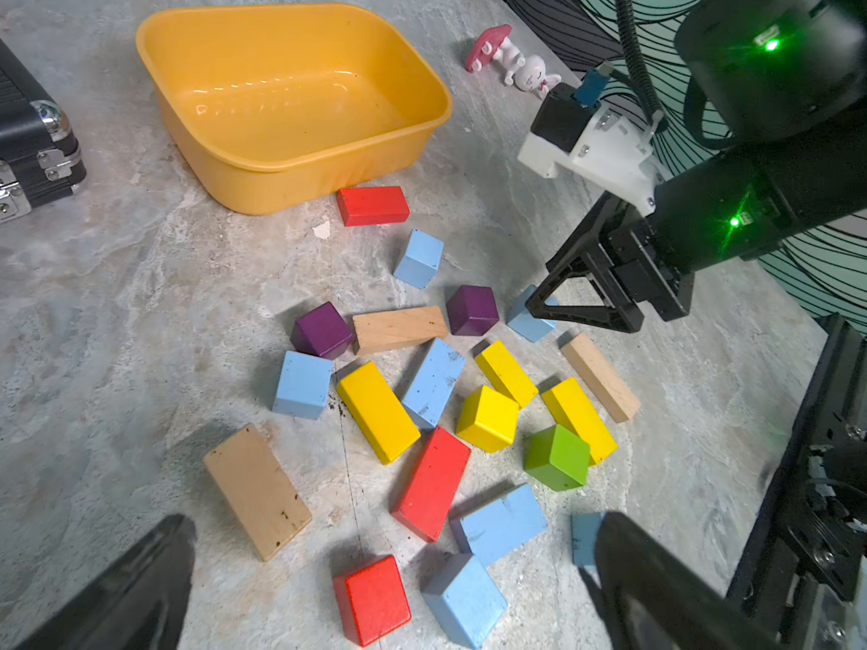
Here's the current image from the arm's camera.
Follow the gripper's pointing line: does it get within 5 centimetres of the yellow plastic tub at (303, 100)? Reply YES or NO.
NO
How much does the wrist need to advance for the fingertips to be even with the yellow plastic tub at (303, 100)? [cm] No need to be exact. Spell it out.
Thirty-eight centimetres
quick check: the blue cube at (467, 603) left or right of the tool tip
Right
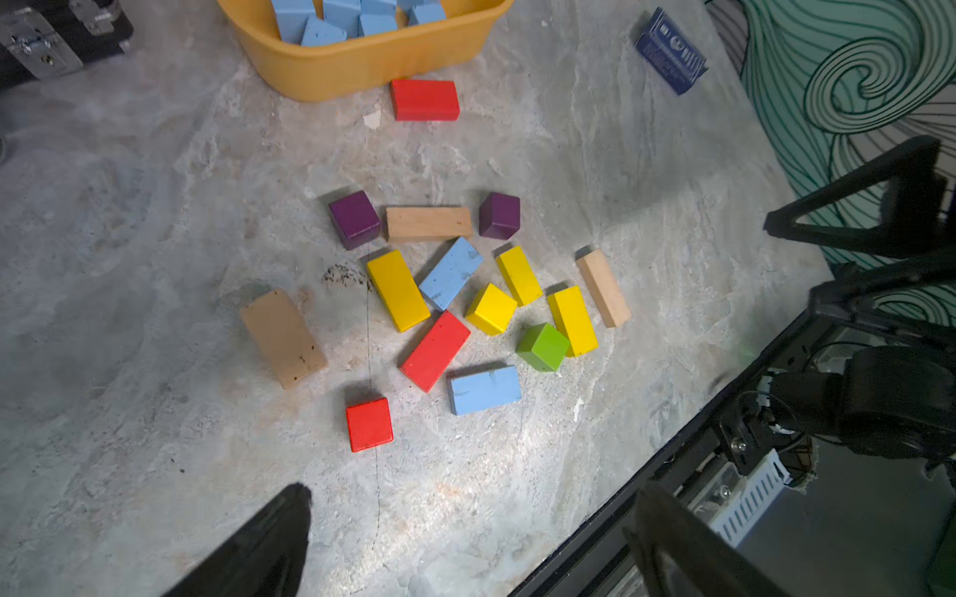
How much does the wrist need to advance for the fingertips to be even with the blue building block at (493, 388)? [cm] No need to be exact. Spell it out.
Sixteen centimetres
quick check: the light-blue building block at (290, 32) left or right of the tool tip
Left
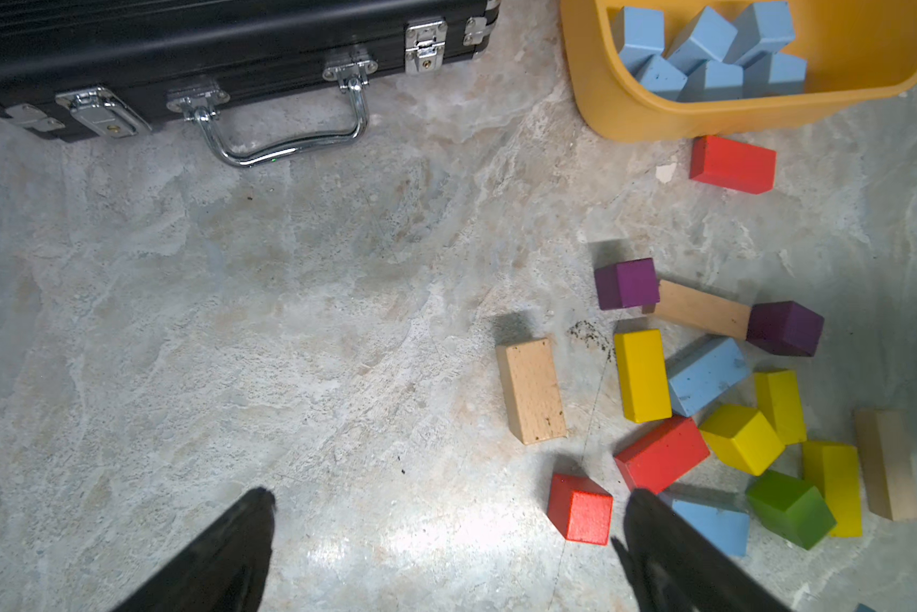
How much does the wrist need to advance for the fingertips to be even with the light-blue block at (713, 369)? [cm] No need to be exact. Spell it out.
Fifteen centimetres
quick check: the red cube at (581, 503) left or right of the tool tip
Right
